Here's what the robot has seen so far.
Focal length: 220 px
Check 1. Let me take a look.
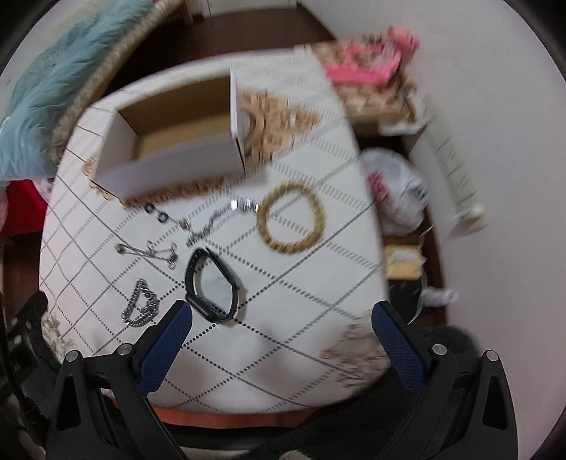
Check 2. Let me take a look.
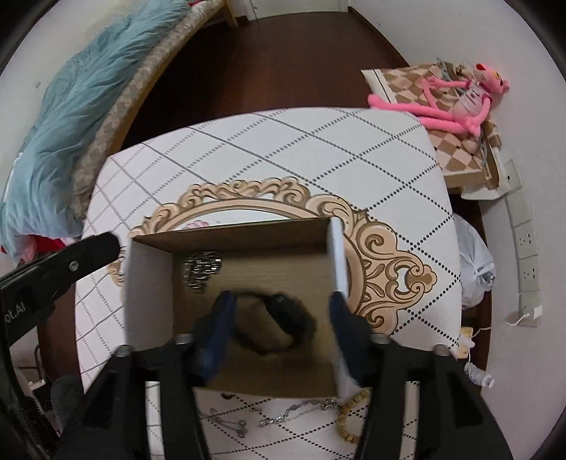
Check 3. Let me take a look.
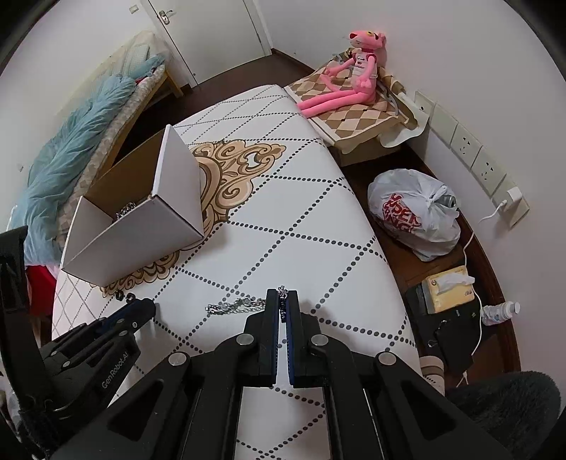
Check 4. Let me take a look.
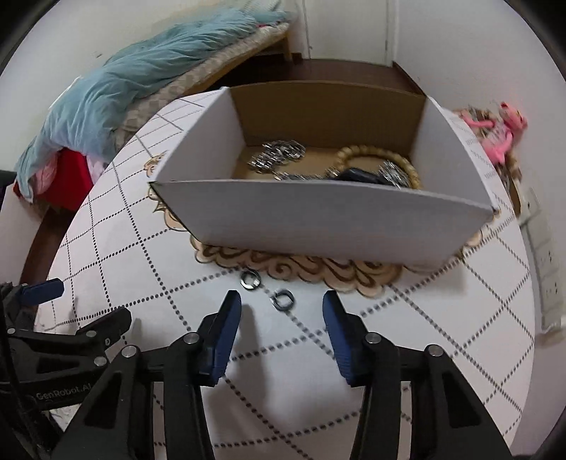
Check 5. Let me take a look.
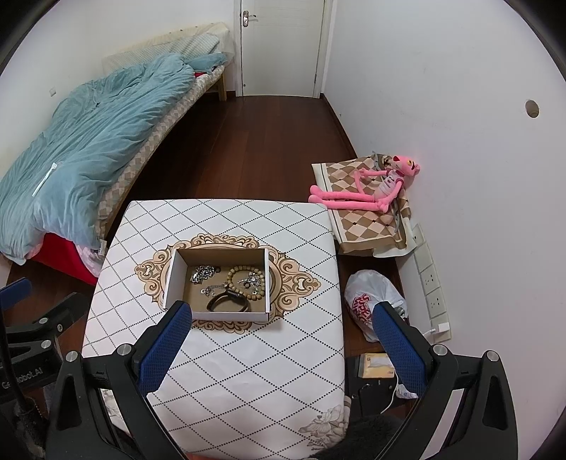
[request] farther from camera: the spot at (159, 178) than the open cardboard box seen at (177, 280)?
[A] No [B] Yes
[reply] B
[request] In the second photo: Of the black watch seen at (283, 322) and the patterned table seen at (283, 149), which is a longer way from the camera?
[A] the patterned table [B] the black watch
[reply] A
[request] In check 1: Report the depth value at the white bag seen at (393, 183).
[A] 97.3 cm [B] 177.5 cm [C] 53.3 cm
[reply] C
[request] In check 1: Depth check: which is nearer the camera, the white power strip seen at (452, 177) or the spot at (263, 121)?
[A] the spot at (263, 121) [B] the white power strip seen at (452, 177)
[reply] A
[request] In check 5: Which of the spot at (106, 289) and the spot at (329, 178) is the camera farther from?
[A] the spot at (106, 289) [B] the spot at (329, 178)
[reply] B
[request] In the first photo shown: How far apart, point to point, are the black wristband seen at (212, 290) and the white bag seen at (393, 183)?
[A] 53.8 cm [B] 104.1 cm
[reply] A
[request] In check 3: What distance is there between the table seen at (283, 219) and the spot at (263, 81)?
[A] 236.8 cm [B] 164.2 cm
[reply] B
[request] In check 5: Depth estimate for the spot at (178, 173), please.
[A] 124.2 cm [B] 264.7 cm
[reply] A
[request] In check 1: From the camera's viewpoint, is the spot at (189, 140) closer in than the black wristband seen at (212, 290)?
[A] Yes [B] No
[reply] B
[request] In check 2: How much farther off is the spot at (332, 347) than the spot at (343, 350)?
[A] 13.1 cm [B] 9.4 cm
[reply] B
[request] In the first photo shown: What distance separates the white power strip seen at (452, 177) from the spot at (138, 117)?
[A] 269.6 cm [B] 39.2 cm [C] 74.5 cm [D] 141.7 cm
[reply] C
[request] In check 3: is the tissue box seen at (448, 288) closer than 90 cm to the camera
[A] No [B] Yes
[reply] B
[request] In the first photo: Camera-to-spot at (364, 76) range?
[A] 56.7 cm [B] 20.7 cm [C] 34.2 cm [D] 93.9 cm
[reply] A
